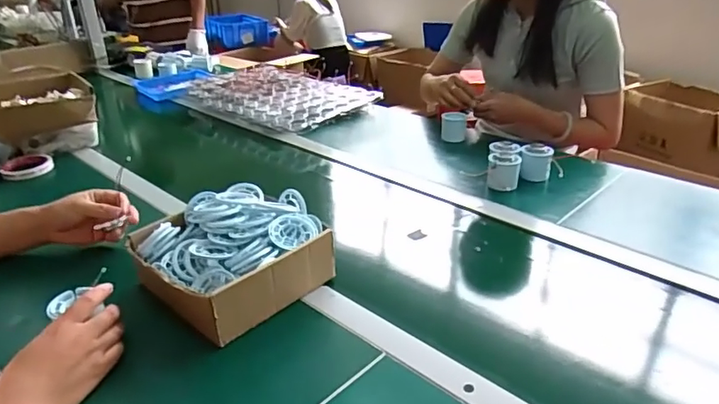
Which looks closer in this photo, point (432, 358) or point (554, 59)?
point (432, 358)

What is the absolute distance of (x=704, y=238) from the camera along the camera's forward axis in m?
0.795

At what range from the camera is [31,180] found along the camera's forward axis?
3.612 feet

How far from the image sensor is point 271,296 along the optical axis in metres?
0.628

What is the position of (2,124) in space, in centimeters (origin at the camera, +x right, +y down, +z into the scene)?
(-73.6, -16.0, 109.8)

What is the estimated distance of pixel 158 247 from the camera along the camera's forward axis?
2.224 ft

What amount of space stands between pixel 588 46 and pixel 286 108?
0.686 m

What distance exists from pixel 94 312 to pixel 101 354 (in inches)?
1.87

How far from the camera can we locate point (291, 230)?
0.687m

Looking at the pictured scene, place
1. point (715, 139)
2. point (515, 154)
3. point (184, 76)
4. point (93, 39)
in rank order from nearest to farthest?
point (515, 154) → point (184, 76) → point (93, 39) → point (715, 139)

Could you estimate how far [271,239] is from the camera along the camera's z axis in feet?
2.172

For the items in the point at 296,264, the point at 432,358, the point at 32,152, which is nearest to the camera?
the point at 432,358

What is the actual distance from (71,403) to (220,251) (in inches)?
8.95

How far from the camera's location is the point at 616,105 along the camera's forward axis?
118.3cm

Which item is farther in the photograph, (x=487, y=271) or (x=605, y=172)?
(x=487, y=271)

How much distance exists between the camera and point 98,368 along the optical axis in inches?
21.79

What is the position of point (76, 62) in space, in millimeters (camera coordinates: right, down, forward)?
(-999, -494, 1879)

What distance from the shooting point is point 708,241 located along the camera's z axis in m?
0.786

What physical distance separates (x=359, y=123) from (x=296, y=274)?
770 millimetres

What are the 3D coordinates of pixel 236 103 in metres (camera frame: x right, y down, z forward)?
(-0.307, -0.245, 1.330)

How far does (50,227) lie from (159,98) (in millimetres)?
880

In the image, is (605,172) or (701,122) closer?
(605,172)

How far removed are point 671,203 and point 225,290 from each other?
2.476 ft
